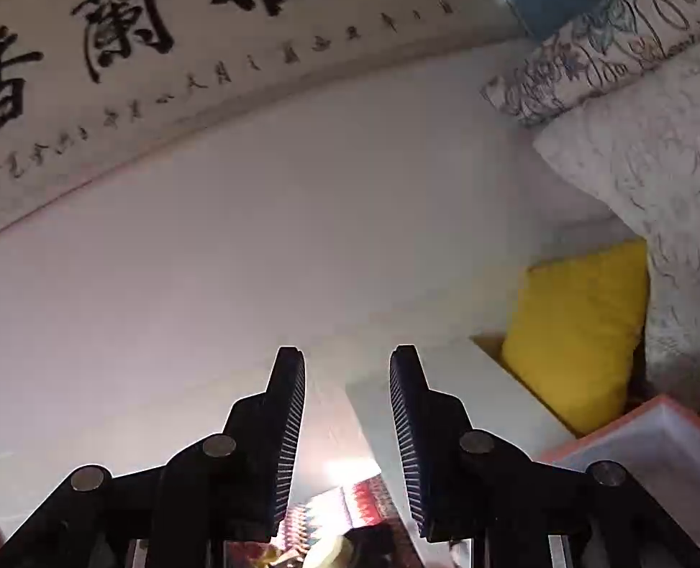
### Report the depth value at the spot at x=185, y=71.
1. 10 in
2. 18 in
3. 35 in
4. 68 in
3. 35 in

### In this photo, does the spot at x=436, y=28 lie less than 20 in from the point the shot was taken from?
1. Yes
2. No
2. No

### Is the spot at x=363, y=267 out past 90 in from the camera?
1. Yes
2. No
2. No

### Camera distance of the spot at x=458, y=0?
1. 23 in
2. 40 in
2. 40 in

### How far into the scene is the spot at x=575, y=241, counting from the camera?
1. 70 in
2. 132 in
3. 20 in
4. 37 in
4. 37 in

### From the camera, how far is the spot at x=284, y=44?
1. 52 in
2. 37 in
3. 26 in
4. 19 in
2. 37 in

